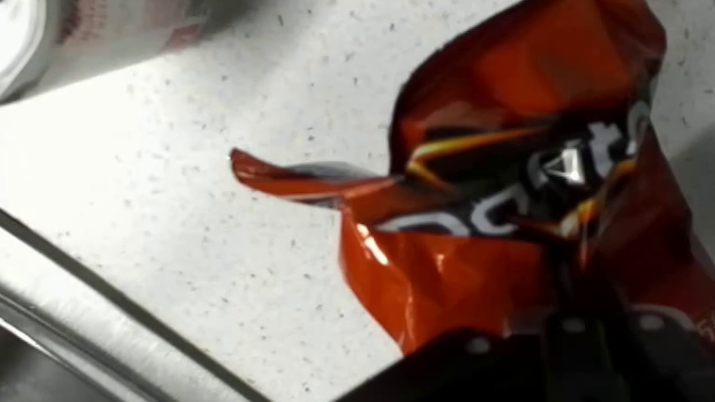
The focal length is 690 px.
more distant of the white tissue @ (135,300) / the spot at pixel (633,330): Not in view
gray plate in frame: 0
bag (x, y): (489,276)
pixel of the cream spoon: Cream spoon not found
